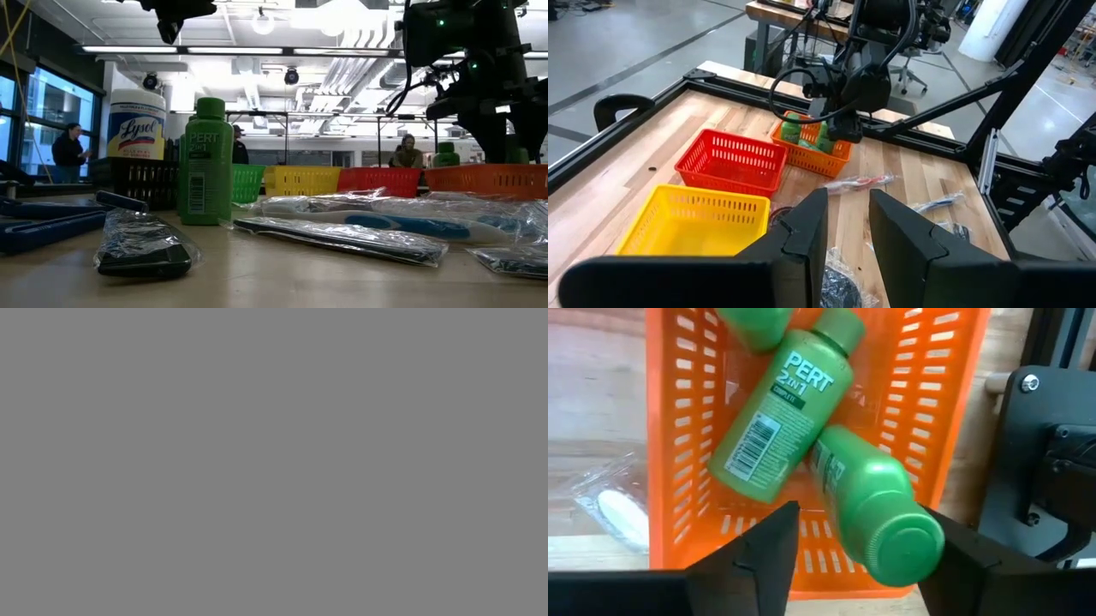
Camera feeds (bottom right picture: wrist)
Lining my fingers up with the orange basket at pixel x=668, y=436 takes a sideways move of 67 mm to the left.
